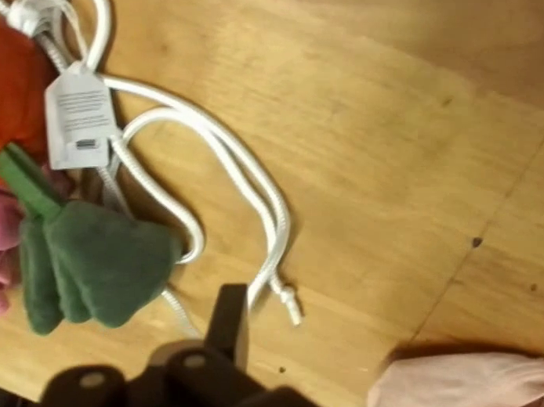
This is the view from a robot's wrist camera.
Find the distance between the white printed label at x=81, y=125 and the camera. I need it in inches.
11.7in
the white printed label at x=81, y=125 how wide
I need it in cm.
3.5cm
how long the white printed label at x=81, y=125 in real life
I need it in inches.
2.1in
